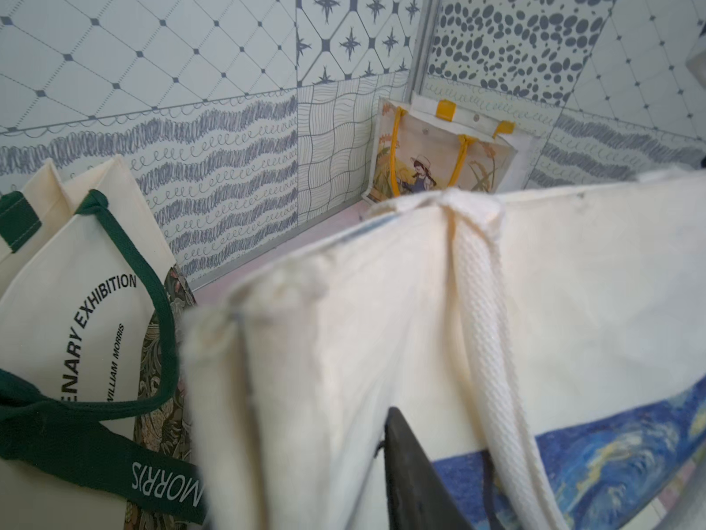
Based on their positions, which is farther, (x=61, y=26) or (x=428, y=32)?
(x=428, y=32)

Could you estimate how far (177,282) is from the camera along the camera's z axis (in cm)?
40.8

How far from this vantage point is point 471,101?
0.717 metres

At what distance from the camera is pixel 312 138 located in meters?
0.591

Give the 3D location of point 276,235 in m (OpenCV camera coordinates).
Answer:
(-0.169, -0.061, 0.642)

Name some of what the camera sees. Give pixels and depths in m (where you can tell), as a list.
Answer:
- canvas bag [561,298]
- yellow-handled bag [433,156]: 0.587 m

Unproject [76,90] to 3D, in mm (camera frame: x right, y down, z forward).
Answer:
(-295, -174, 298)

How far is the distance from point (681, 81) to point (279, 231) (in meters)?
0.740

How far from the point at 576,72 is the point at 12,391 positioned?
84.3cm

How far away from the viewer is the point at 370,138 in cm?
74.8

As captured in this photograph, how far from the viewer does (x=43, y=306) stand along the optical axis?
195 millimetres

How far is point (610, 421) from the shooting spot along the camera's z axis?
0.482 ft

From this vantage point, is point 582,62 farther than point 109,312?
Yes

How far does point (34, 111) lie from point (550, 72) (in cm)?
81.2

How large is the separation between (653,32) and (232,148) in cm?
70.4

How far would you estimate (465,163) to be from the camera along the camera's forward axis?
1.806ft

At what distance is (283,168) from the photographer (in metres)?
0.570

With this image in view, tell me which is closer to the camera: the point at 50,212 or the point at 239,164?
the point at 50,212
